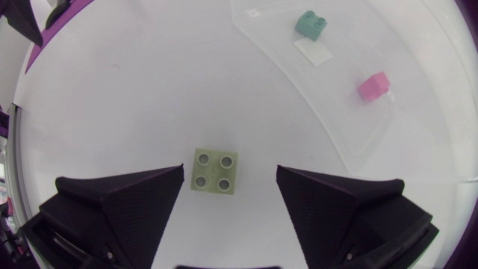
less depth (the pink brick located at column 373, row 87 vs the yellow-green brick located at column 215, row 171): the yellow-green brick
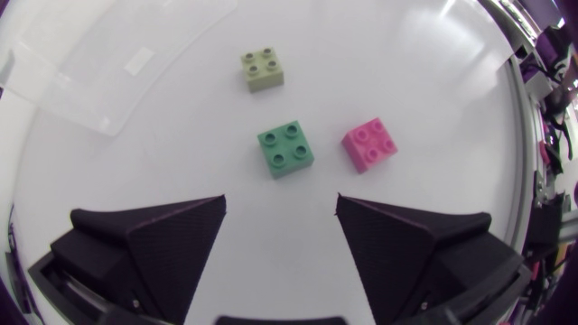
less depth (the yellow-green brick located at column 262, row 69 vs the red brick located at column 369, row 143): the red brick
